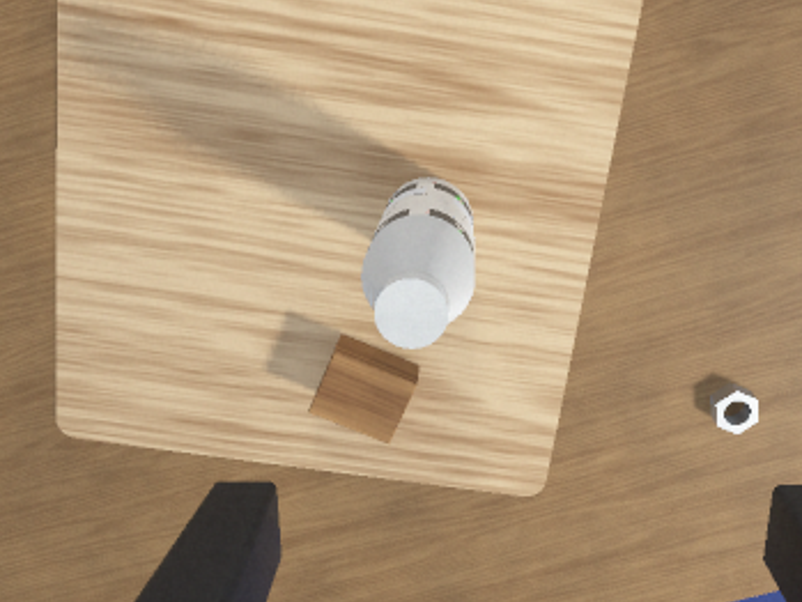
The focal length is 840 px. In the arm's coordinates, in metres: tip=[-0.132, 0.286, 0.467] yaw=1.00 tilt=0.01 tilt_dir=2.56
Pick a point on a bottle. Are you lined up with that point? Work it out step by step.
Bottle: at (421, 263)
Spot straight below the gripper: (479, 134)
Offset right in the picture ≈ -0.026 m
Offset up in the picture ≈ -0.036 m
Picture right, in the arm's axes = (cos(yaw), sin(yaw)) = (cos(1.00), sin(1.00)) = (0.540, 0.841)
Picture up, in the arm's axes = (-sin(yaw), cos(yaw)) = (-0.841, 0.540)
Move = offset right · picture right + offset up · picture up = -0.026 · (0.540, 0.841) + (-0.036) · (-0.841, 0.540) = (0.016, -0.041) m
New position = tip + move = (-0.132, 0.286) + (0.016, -0.041) = (-0.116, 0.245) m
Distance to move = √(0.016² + (-0.041)²) = 0.044 m
Lined up (within 0.02 m)? 0.044 ≥ 0.02, so no
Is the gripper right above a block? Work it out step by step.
Block: at (366, 389)
Spot straight below the gripper: (479, 134)
Offset right in the picture ≈ -0.065 m
Offset up in the picture ≈ -0.145 m
Picture right, in the arm's axes = (cos(yaw), sin(yaw)) = (cos(1.00), sin(1.00)) = (0.540, 0.841)
Picture up, in the arm's axes = (-sin(yaw), cos(yaw)) = (-0.841, 0.540)
Move = offset right · picture right + offset up · picture up = -0.065 · (0.540, 0.841) + (-0.145) · (-0.841, 0.540) = (0.087, -0.133) m
New position = tip + move = (-0.132, 0.286) + (0.087, -0.133) = (-0.045, 0.153) m
Distance to move = √(0.087² + (-0.133)²) = 0.159 m
Lined up (within 0.02 m)? 0.159 ≥ 0.02, so no
